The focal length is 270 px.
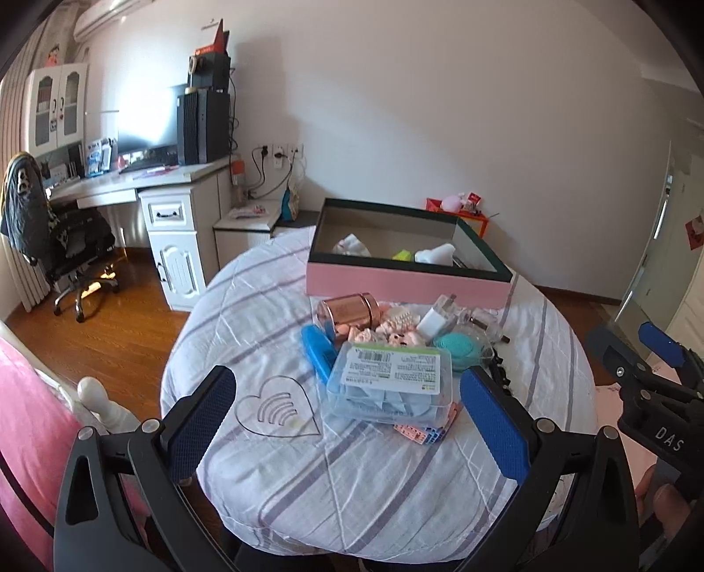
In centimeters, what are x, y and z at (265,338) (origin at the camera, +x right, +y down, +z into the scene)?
(-8.1, 4.9, 26.6)

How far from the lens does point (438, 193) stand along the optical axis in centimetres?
145.1

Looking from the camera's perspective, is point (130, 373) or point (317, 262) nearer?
point (317, 262)

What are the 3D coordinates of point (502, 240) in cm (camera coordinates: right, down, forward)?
(106.3, -33.6, 160.0)

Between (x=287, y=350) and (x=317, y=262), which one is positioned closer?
(x=287, y=350)

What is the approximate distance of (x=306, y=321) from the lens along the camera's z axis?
0.967 feet

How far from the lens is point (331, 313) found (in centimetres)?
25.5

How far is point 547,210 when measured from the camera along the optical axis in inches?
57.45

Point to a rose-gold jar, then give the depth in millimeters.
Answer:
[350,310], 262 millimeters

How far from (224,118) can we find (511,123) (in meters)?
1.62

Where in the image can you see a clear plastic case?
(392,383)

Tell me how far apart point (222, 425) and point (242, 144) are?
151.6 centimetres

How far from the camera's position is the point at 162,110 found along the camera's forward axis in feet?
3.25

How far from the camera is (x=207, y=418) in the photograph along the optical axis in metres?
0.08

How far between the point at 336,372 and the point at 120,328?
59.62 inches

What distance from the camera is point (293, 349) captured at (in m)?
0.26

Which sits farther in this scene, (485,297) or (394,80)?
(394,80)

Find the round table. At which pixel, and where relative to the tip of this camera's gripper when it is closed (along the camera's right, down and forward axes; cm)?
[352, 484], offset (0.5, 10.2, 2.4)

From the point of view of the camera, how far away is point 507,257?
1674 millimetres

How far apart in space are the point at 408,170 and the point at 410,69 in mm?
603
